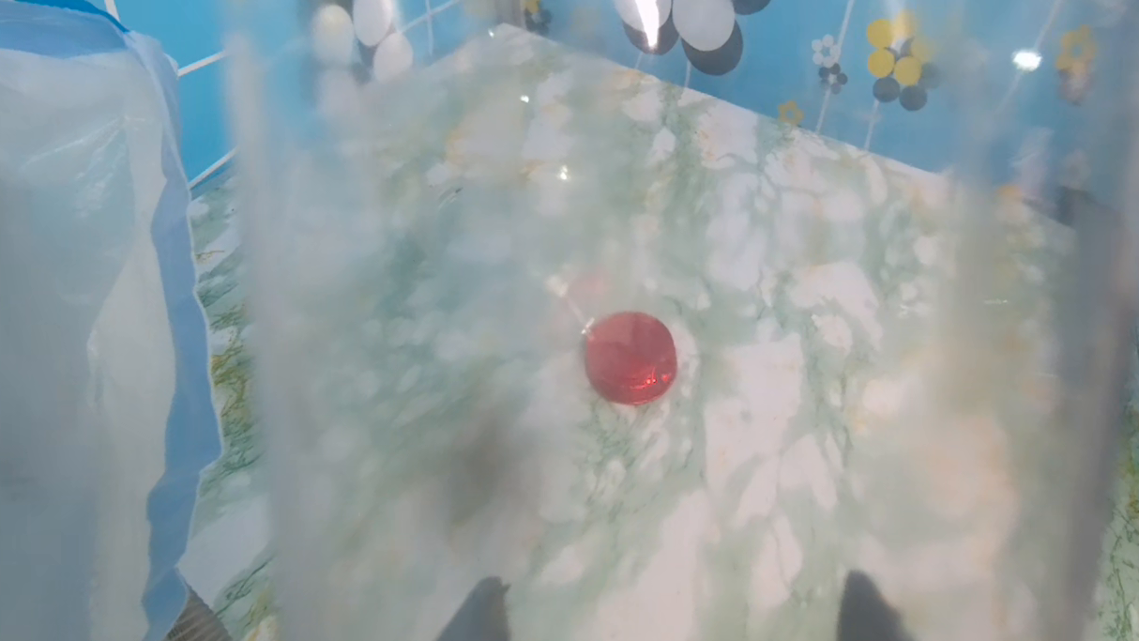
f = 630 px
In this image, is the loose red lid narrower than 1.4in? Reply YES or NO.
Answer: NO.
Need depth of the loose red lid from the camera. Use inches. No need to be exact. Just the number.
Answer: 17
